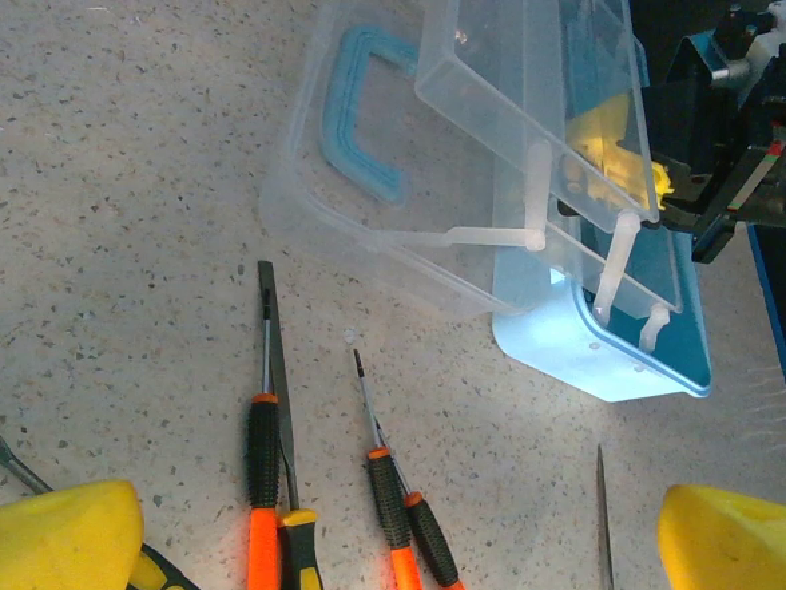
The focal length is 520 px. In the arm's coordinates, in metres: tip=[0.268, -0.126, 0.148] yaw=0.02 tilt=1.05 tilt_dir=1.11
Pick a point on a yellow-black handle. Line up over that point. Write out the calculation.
Yellow-black handle: pixel (159, 589)
Going straight down, the gripper lands at: (169, 525)
Error right in the image ≈ -0.004 m
Error up in the image ≈ -0.020 m
Image right, in the arm's axes = (cos(yaw), sin(yaw)) = (cos(0.02), sin(0.02)) = (1.000, 0.020)
Image up, in the arm's axes = (-sin(yaw), cos(yaw)) = (-0.020, 1.000)
Move = error right × image right + error up × image up = -0.004 × (1.000, 0.020) + (-0.020) × (-0.020, 1.000) = (-0.004, -0.020) m
Target = tip + move = (0.268, -0.126) + (-0.004, -0.020) = (0.264, -0.146) m
Distance to move = √((-0.004)² + (-0.020)²) = 0.02040 m
Lined up before moving (within 0.02 m)? 0.02040 ≥ 0.02, so no
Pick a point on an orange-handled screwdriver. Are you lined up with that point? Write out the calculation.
Orange-handled screwdriver: pixel (380, 462)
Going straight down, the gripper lands at: (169, 525)
Error right in the image ≈ 0.089 m
Error up in the image ≈ 0.031 m
Image right, in the arm's axes = (cos(yaw), sin(yaw)) = (cos(0.02), sin(0.02)) = (1.000, 0.020)
Image up, in the arm's axes = (-sin(yaw), cos(yaw)) = (-0.020, 1.000)
Move = error right × image right + error up × image up = 0.089 × (1.000, 0.020) + 0.031 × (-0.020, 1.000) = (0.088, 0.033) m
Target = tip + move = (0.268, -0.126) + (0.088, 0.033) = (0.356, -0.093) m
Distance to move = √(0.088² + 0.033²) = 0.094 m
Lined up (within 0.02 m)? 0.094 ≥ 0.02, so no
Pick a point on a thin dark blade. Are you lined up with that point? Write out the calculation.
Thin dark blade: pixel (606, 561)
Going straight down, the gripper lands at: (169, 525)
Error right in the image ≈ 0.277 m
Error up in the image ≈ -0.015 m
Image right, in the arm's axes = (cos(yaw), sin(yaw)) = (cos(0.02), sin(0.02)) = (1.000, 0.020)
Image up, in the arm's axes = (-sin(yaw), cos(yaw)) = (-0.020, 1.000)
Move = error right × image right + error up × image up = 0.277 × (1.000, 0.020) + (-0.015) × (-0.020, 1.000) = (0.277, -0.009) m
Target = tip + move = (0.268, -0.126) + (0.277, -0.009) = (0.545, -0.135) m
Distance to move = √(0.277² + (-0.009)²) = 0.277 m
Lined up (within 0.02 m)? 0.277 ≥ 0.02, so no
